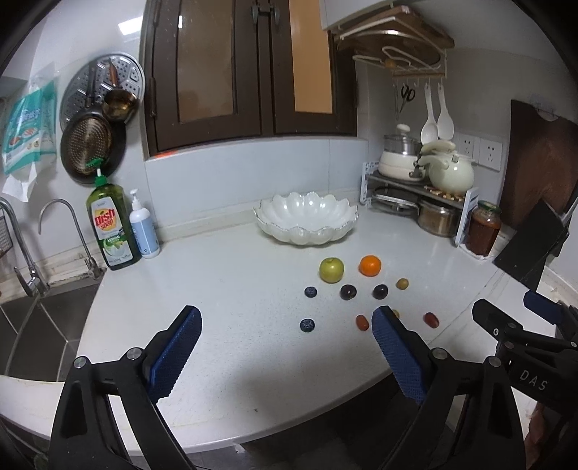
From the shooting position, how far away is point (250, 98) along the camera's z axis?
590 mm

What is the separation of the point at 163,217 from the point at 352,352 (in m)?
0.600

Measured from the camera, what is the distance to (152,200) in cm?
54.9

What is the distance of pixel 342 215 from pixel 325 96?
0.476 meters

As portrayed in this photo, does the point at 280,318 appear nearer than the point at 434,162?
Yes

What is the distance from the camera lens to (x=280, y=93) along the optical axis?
2.019ft

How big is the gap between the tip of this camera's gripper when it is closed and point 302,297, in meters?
0.268

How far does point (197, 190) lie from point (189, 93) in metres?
0.321

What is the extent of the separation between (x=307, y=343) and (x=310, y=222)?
415mm

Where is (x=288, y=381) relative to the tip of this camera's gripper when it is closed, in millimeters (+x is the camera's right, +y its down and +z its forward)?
(3, 139, 116)

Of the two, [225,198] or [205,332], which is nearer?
[205,332]

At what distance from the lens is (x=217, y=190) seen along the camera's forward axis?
622 mm

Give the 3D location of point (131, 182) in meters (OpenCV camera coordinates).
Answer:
(-0.437, -0.177, 0.497)

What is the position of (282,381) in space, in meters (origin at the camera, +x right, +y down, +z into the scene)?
(-0.006, 0.174, 0.247)

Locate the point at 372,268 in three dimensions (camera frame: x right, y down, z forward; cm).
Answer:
(17.0, 4.6, 41.8)

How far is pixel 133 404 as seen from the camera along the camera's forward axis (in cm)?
4.1

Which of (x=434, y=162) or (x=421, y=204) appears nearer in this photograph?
(x=434, y=162)

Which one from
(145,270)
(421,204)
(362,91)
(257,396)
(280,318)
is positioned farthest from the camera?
(362,91)

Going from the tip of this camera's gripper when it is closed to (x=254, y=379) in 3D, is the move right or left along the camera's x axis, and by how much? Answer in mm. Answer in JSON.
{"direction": "left", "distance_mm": 42}

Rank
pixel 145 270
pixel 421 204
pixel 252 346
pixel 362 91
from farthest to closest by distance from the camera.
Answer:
pixel 362 91
pixel 421 204
pixel 145 270
pixel 252 346

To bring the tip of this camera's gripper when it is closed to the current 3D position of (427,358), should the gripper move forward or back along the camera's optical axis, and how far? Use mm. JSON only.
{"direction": "back", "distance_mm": 66}

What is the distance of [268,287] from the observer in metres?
0.416

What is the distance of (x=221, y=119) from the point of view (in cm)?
58.8

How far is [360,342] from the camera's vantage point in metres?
0.293

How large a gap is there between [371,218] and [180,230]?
606 mm

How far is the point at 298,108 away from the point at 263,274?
590mm

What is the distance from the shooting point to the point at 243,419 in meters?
0.199
